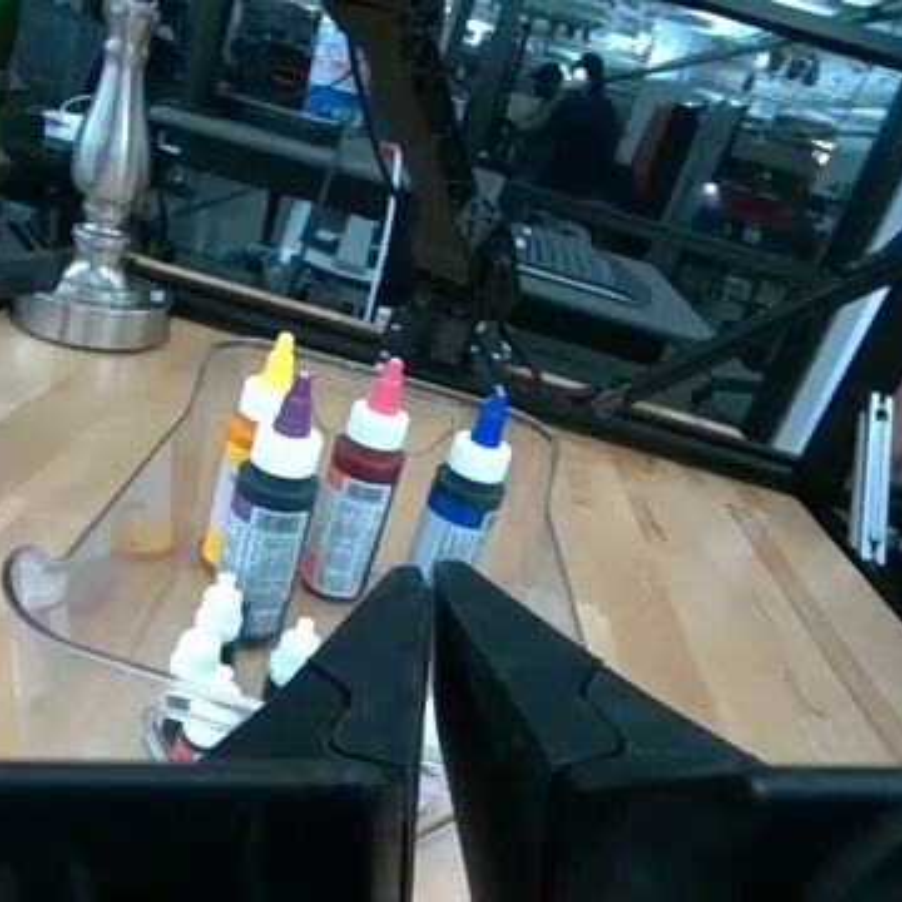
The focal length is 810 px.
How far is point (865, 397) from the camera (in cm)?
69.9
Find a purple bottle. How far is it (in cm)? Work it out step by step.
Position in the image: (276, 489)
Edge pixels: (240, 633), (305, 375)
Apparent size = sqrt((305 - 240)^2 + (633 - 375)^2) = 266 px
Real size: about 11.5 cm
Depth = focal length * real size / apparent size = 810 * 11.5 / 266 = 35.0 cm
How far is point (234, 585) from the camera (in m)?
0.315
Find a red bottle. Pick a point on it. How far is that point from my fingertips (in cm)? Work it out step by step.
Where the fingertips would meet: at (433, 600), depth: about 11.0 cm
Red bottle: at (369, 459), depth: about 37.7 cm
Ahead = object depth - fingertip depth = 37.7 - 11.0 = 26.7 cm
Right of the fingertips: about -0.5 cm
Down from the fingertips: about -1.9 cm
Distance = sqrt(ahead^2 + right^2 + down^2) = sqrt(26.7^2 + (-0.5)^2 + (-1.9)^2) = 26.8 cm
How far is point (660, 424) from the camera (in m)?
0.769
